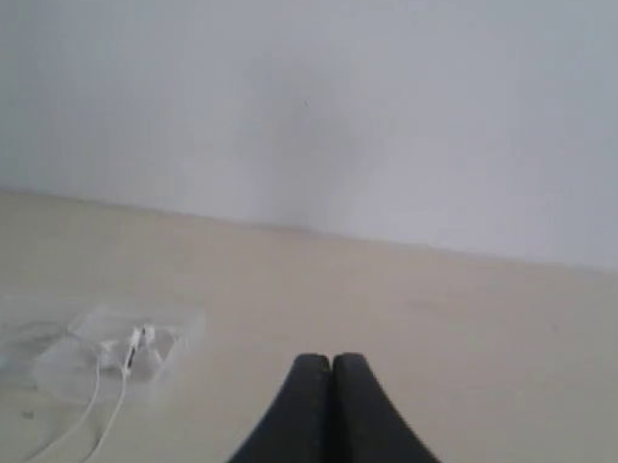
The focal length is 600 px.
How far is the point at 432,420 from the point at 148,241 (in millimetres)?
406

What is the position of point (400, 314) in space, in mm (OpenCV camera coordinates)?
(85, 78, 558)

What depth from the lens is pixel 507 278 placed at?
24.95 inches

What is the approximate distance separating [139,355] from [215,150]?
315 mm

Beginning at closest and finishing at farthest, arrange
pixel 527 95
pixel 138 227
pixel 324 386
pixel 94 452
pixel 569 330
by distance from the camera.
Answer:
pixel 324 386 < pixel 94 452 < pixel 569 330 < pixel 527 95 < pixel 138 227

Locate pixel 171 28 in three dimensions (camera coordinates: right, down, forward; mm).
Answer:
(-156, -231, 692)

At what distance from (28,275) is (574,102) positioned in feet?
1.88

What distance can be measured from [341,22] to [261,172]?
0.654 feet

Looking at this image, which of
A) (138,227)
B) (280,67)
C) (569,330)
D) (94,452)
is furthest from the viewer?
(138,227)

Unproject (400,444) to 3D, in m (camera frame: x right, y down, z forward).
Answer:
(0.013, 0.030, 0.083)

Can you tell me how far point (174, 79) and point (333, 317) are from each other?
35.5 cm

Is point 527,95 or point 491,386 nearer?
point 491,386

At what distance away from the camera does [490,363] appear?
49.0 centimetres

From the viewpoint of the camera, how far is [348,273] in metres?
0.63

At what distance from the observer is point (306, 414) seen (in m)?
0.09

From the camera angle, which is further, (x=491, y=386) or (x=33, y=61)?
(x=33, y=61)

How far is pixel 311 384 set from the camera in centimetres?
10.1

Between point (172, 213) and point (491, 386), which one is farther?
point (172, 213)

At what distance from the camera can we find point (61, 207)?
31.29 inches

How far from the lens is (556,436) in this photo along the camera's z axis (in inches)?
16.27

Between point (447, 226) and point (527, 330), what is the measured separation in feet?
0.59

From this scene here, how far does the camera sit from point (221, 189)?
75.6cm

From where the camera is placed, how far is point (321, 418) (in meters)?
0.09
